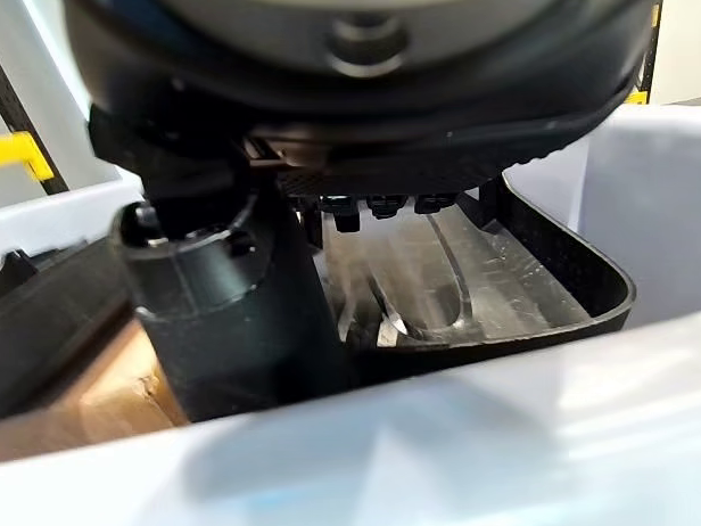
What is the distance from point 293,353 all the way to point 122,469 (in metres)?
0.042

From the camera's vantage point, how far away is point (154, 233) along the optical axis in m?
0.065

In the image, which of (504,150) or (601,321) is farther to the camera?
(601,321)

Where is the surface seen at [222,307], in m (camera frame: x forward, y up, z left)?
(0.064, -0.009, 0.024)

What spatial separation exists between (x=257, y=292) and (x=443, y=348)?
6.0 centimetres

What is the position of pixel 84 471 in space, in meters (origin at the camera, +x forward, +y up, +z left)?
(0.068, -0.043, 0.055)

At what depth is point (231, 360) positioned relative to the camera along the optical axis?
69 millimetres

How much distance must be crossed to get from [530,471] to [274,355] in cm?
5.4

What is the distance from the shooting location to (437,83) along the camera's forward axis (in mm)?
50

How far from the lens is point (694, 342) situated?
0.074 meters

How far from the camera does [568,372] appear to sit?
73mm

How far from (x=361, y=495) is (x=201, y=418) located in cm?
3.8

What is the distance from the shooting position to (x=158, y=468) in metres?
0.068

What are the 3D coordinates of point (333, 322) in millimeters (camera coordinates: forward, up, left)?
(86, -15, 4)

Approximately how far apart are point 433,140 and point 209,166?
0.040 meters

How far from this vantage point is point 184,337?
6.5 centimetres

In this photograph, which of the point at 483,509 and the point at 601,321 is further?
the point at 601,321

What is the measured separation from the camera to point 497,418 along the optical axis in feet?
0.225

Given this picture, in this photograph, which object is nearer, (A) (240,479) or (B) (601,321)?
(A) (240,479)

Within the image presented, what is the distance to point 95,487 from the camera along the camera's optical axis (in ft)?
0.220

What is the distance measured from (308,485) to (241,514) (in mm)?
14
